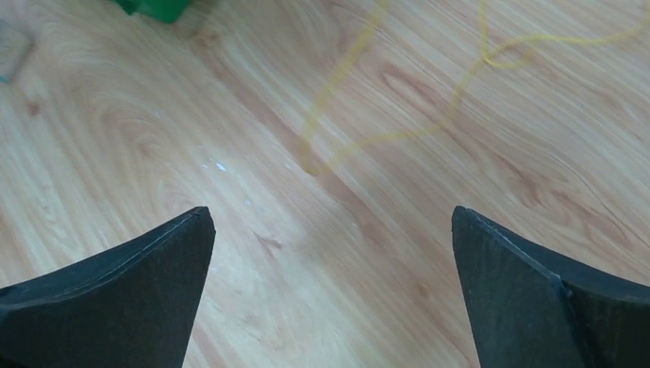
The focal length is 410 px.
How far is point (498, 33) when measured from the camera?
314 millimetres

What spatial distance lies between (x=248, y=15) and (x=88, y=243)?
234 millimetres

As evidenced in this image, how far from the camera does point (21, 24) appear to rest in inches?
15.96

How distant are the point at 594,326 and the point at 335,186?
23.6cm

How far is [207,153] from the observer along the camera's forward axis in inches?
12.83

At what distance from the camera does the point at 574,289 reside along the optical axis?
75 millimetres

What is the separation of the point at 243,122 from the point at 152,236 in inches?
8.78

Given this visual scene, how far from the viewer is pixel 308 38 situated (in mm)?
342

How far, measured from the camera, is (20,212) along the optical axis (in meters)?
0.339

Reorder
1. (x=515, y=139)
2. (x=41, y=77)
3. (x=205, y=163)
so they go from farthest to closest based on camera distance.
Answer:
(x=41, y=77), (x=205, y=163), (x=515, y=139)

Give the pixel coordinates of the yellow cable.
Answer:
(490, 59)

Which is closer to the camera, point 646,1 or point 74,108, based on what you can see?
point 646,1

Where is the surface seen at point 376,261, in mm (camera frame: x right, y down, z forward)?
(36, 53, 279)

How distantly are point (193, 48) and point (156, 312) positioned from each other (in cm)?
30.6

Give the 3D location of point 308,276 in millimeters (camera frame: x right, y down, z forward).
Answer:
(-11, 64, 284)

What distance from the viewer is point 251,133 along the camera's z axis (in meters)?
0.324

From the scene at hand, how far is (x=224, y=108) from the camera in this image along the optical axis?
336 mm

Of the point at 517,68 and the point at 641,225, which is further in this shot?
the point at 517,68
